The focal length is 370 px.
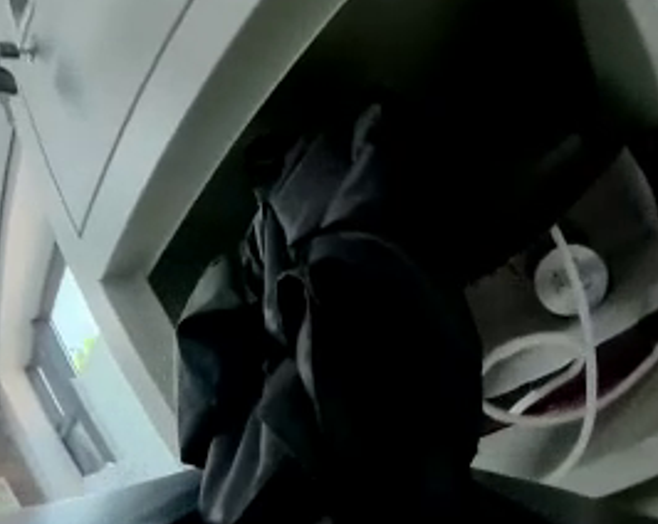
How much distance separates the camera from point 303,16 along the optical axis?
11.1 cm

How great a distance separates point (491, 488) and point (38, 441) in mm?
3611

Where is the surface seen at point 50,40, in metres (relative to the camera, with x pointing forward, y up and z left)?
(0.177, 0.133, 0.166)

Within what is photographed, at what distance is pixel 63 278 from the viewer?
1.967 metres

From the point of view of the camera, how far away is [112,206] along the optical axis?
0.532 ft

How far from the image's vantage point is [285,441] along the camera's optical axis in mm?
73

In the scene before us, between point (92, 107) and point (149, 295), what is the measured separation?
0.340 ft

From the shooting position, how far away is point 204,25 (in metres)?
0.114

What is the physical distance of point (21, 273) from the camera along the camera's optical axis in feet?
5.925

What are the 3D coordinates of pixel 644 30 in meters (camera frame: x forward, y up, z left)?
(0.102, 0.088, -0.117)

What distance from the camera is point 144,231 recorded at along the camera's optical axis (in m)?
0.168

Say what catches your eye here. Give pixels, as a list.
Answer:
- white cable (585,364)
- dark fabric (337,367)

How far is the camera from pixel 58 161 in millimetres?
189

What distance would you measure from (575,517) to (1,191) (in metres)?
2.135

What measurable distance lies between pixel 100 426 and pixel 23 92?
2494mm
